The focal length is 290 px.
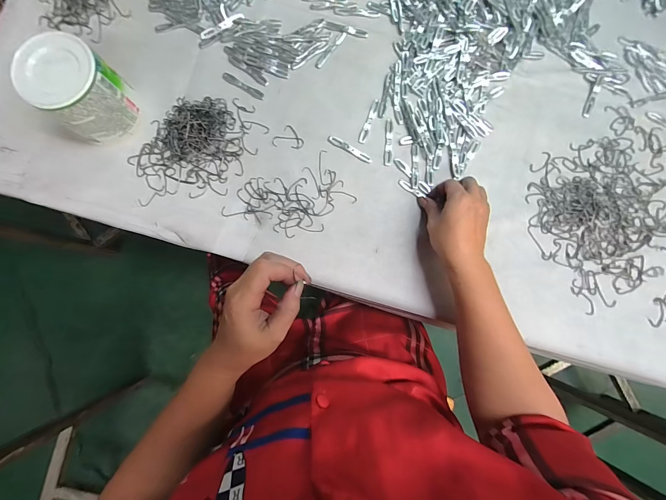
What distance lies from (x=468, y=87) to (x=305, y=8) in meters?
0.274

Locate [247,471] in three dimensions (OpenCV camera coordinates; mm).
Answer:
(-66, 171, 224)

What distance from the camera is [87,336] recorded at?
1177 millimetres

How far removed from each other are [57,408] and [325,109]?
4.718ft

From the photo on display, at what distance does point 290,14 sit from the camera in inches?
17.27

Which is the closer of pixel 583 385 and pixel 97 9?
pixel 97 9

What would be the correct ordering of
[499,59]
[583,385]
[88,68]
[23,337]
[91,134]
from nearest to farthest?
[88,68]
[91,134]
[499,59]
[23,337]
[583,385]

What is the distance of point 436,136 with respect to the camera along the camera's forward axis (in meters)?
0.418

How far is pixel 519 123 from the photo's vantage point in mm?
431

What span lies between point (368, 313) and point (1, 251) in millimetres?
1383

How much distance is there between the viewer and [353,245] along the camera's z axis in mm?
403

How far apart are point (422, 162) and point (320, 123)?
159 mm

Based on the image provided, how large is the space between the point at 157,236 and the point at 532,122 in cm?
56.8

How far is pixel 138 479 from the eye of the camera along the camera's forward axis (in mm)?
273

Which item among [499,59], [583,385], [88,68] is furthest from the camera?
[583,385]

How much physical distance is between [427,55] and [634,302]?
18.09 inches

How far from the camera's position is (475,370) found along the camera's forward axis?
33.3 cm

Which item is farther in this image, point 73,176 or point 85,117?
point 73,176

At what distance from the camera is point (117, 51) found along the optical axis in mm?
428

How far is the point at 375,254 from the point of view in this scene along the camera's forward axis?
0.402 m

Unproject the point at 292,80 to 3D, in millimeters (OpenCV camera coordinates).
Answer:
(-60, -249, 427)

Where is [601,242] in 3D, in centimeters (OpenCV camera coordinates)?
(38.2, -1.0, 41.4)

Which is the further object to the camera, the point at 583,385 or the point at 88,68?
the point at 583,385
